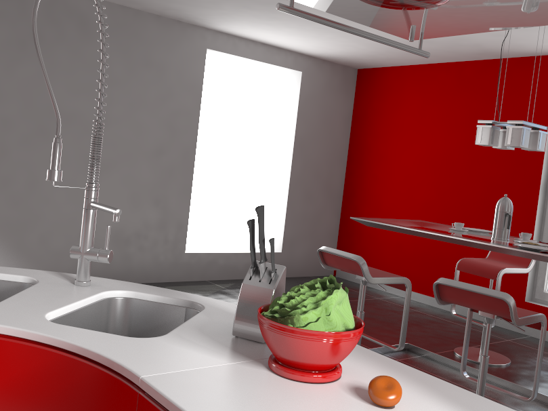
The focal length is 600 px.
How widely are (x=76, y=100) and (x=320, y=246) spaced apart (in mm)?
3454

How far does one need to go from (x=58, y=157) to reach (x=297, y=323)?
0.93m

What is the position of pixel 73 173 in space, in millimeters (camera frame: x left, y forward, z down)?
(1801, 5362, -289)

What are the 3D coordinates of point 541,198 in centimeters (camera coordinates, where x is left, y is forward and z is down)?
(-250, 564, -7)

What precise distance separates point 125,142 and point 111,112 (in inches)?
12.2

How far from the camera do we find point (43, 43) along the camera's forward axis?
5.05m

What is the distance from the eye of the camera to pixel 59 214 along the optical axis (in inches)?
210

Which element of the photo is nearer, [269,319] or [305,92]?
[269,319]

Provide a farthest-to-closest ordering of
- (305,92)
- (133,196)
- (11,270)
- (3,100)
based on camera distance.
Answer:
(305,92)
(133,196)
(3,100)
(11,270)

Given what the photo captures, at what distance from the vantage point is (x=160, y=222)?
235 inches

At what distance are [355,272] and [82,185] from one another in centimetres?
301

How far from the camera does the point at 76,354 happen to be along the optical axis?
1.31 meters

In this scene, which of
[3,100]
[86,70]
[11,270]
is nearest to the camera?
[11,270]

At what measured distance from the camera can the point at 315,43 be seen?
618 cm

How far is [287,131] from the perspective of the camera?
704cm

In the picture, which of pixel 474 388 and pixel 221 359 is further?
pixel 474 388

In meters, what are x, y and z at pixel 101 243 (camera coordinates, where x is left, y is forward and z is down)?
(1.62, 5.62, 0.36)

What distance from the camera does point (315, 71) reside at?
7010 mm

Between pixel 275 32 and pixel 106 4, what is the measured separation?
63.7 inches

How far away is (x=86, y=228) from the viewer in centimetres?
180

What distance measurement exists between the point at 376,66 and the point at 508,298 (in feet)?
16.0

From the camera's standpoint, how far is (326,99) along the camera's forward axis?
7.17 m

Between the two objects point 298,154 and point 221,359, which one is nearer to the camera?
point 221,359
